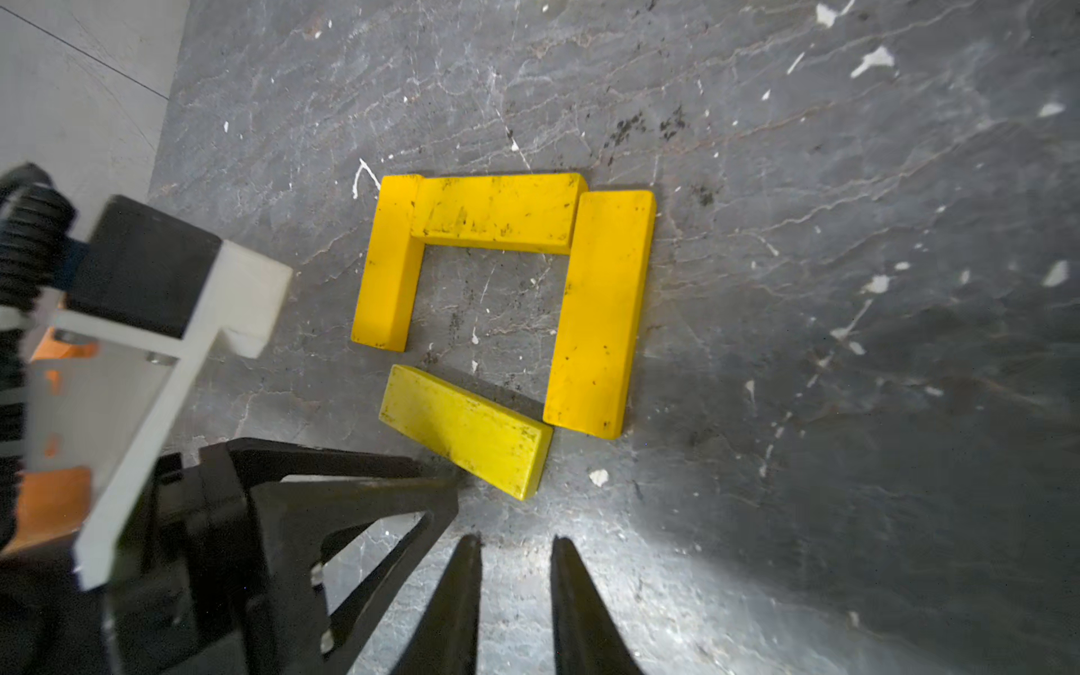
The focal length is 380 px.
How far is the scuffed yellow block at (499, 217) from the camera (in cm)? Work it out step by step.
Physical size ≈ 3.2 cm
Endpoints: (497, 249), (502, 176)
Size in pixels = √((502 − 497)² + (249 − 176)²) = 73 px
Depth = focal length × physical size / size in pixels = 380 × 3.2 / 73 = 16.7 cm
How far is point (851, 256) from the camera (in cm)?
12.5
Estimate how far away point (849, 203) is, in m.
0.126
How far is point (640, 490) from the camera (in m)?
0.146
